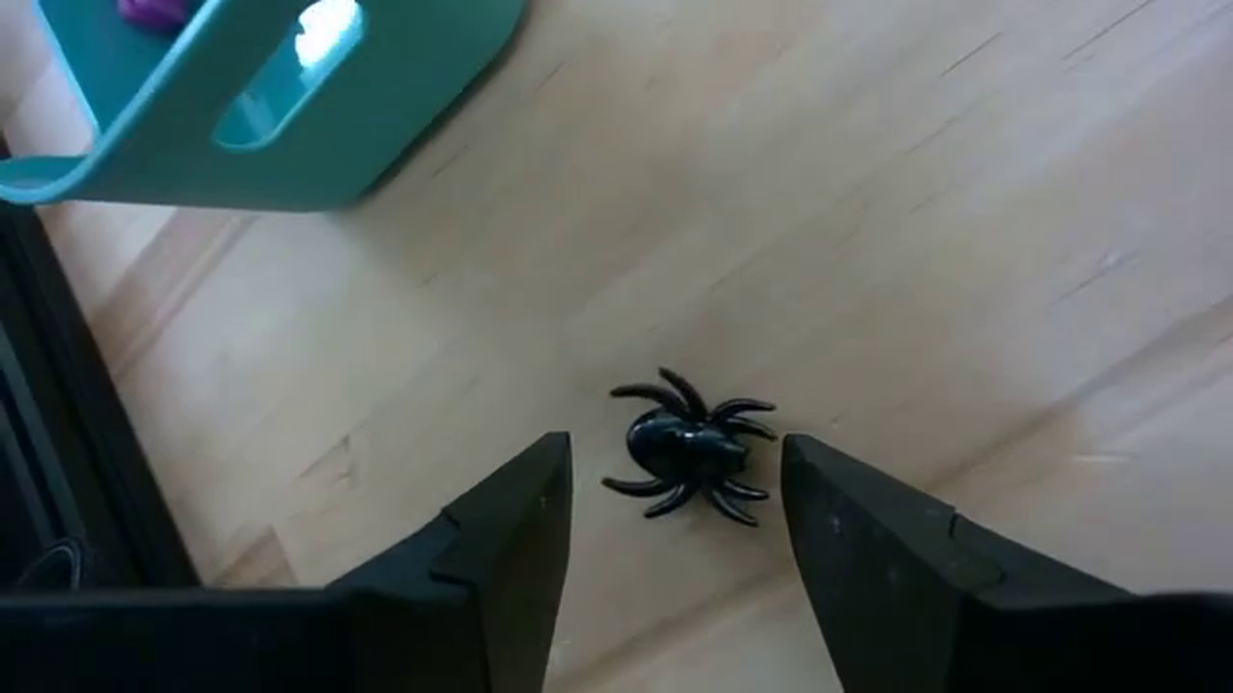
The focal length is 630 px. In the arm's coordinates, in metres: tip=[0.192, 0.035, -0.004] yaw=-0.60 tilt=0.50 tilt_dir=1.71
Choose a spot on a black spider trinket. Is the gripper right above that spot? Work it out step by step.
Black spider trinket: at (688, 447)
Spot straight below the gripper: (689, 454)
Error right in the image ≈ 0.000 m
Error up in the image ≈ 0.001 m
Image right, in the arm's axes = (cos(yaw), sin(yaw)) = (cos(-0.60), sin(-0.60)) = (0.825, -0.565)
Image up, in the arm's axes = (-sin(yaw), cos(yaw)) = (0.565, 0.825)
Move = error right * image right + error up * image up = 0.000 * (0.825, -0.565) + 0.001 * (0.565, 0.825) = (0.001, 0.001) m
New position = tip + move = (0.192, 0.035) + (0.001, 0.001) = (0.193, 0.036) m
Distance to move = sqrt(0.001^2 + 0.001^2) = 0.001 m
Lined up (within 0.02 m)? 0.001 < 0.02, so yes
